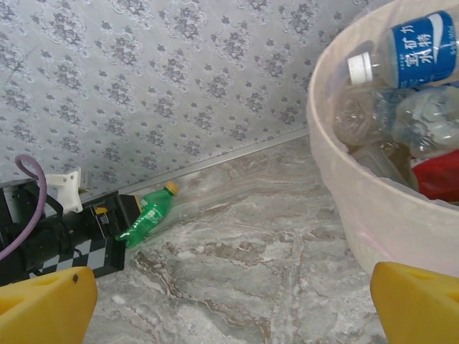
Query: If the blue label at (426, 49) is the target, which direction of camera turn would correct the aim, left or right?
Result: right
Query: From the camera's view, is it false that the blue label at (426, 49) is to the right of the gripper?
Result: no
